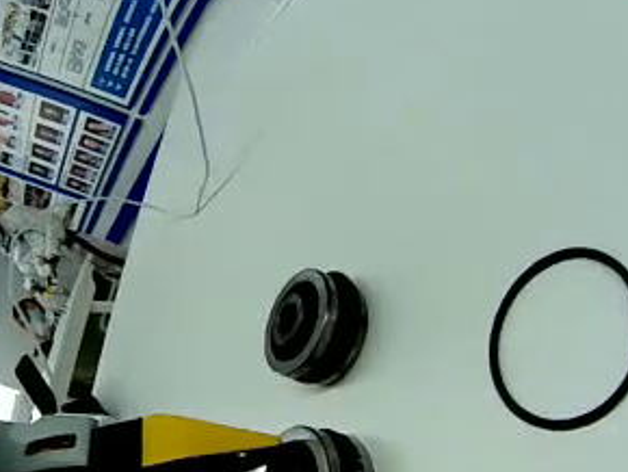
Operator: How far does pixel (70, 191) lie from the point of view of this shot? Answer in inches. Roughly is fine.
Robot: 131in.
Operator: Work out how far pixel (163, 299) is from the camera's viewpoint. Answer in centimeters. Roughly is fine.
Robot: 43cm.
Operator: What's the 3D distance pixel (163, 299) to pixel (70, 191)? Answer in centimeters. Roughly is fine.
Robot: 344cm.
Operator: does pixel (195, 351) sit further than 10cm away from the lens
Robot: Yes.
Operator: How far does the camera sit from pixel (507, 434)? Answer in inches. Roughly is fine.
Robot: 4in.
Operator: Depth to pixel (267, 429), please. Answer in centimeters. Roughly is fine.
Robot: 19cm.
